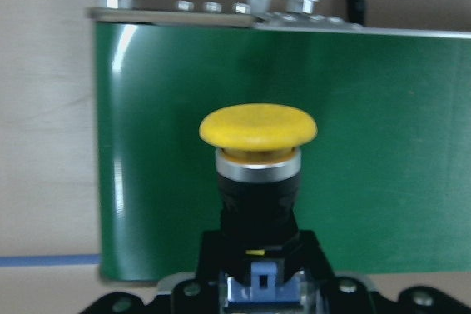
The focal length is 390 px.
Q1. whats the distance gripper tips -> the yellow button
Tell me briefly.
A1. Distance is 0.059 m.

